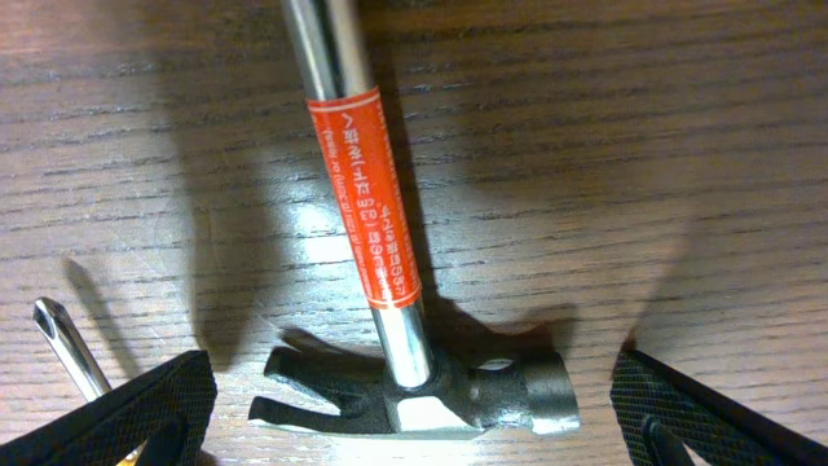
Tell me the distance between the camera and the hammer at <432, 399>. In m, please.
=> approx. 0.081 m
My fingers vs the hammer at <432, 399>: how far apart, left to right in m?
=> right by 0.005 m
